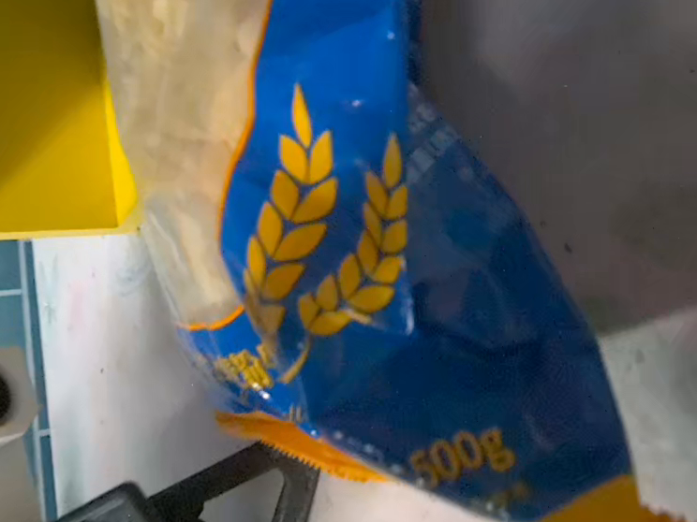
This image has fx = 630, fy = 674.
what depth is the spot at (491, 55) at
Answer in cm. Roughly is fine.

15 centimeters.

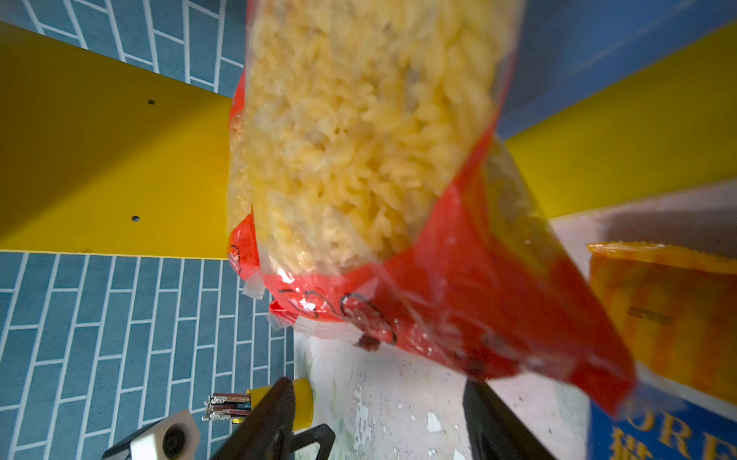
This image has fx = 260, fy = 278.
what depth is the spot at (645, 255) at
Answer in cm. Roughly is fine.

13 centimeters.

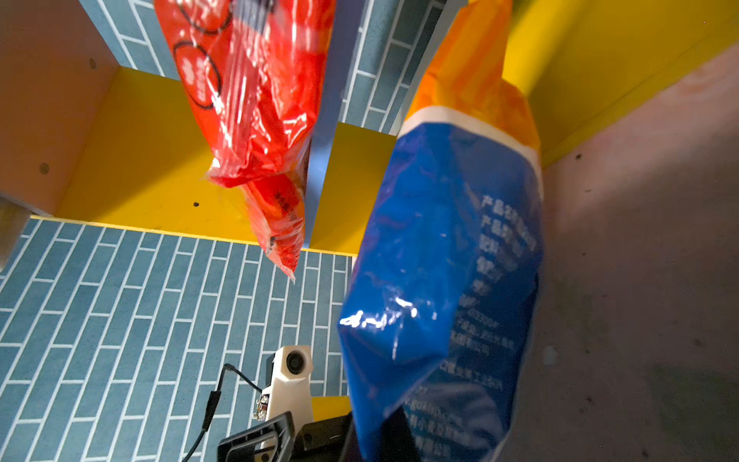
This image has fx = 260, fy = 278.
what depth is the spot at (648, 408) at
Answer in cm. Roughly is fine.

11 centimeters.

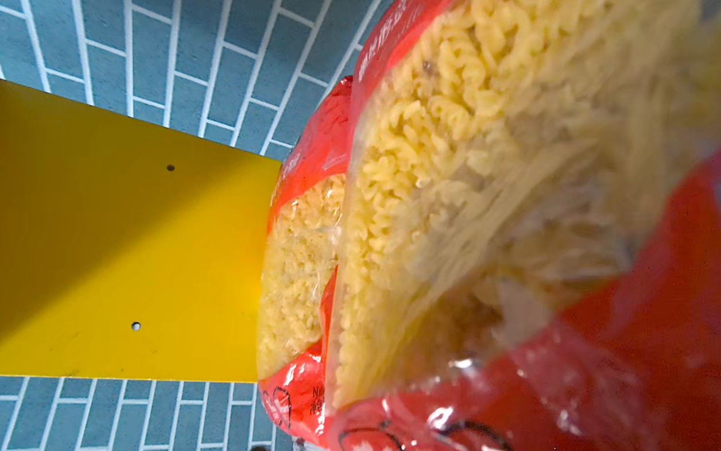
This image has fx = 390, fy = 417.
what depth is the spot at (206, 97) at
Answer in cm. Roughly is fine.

48 centimeters.

